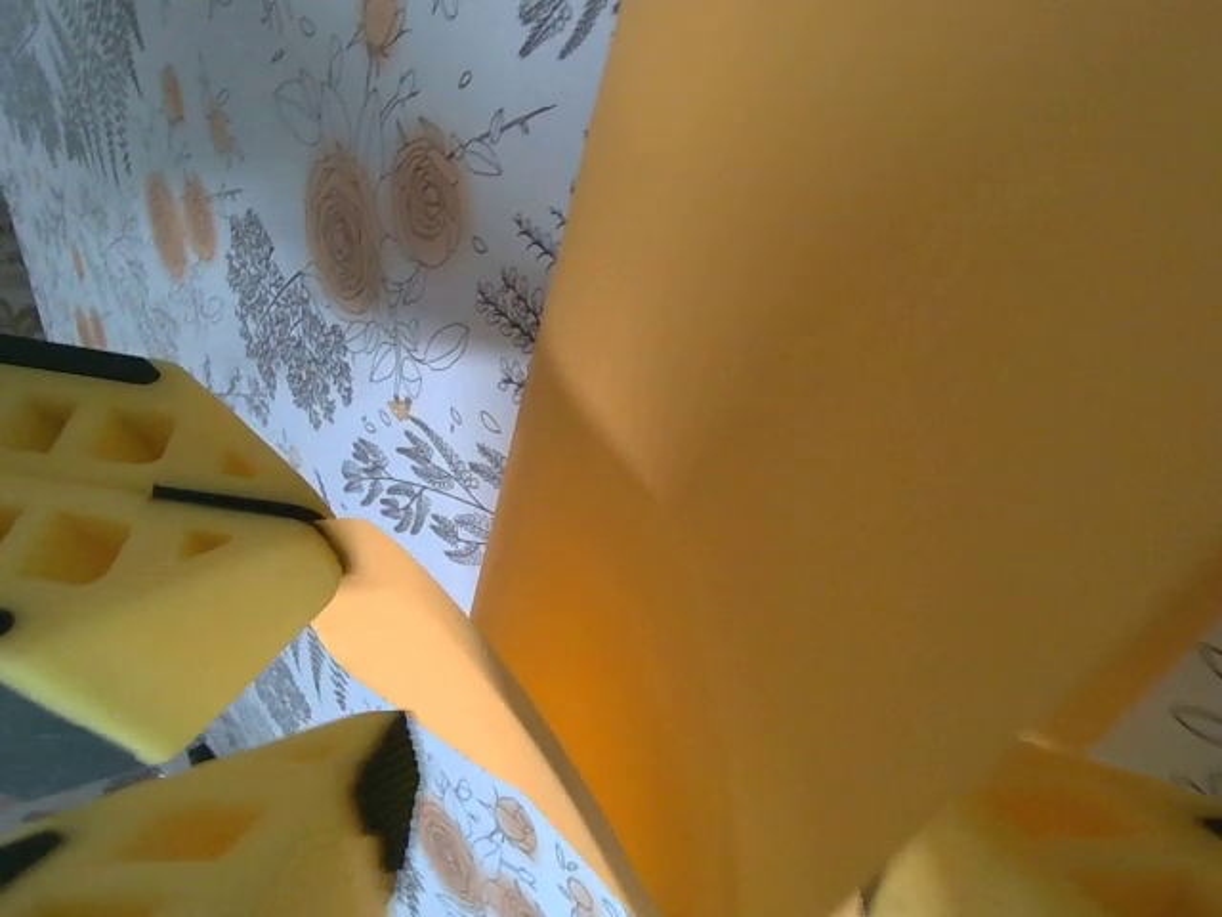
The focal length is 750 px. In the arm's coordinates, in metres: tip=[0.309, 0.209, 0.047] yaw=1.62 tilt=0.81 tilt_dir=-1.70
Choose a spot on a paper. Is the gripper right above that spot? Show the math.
Paper: at (860, 423)
Going straight down, the gripper lands at: (768, 646)
Offset right in the image ≈ 0.010 m
Offset up in the image ≈ 0.037 m
Image right, in the arm's axes = (cos(yaw), sin(yaw)) = (cos(1.62), sin(1.62)) = (-0.049, 0.999)
Image up, in the arm's axes = (-sin(yaw), cos(yaw)) = (-0.999, -0.049)
Move = offset right × image right + offset up × image up = 0.010 × (-0.049, 0.999) + 0.037 × (-0.999, -0.049) = (-0.037, 0.008) m
Target = tip + move = (0.309, 0.209) + (-0.037, 0.008) = (0.272, 0.217) m
Length of the move = √((-0.037)² + 0.008²) = 0.038 m
Lined up (within 0.02 m)? 0.038 ≥ 0.02, so no
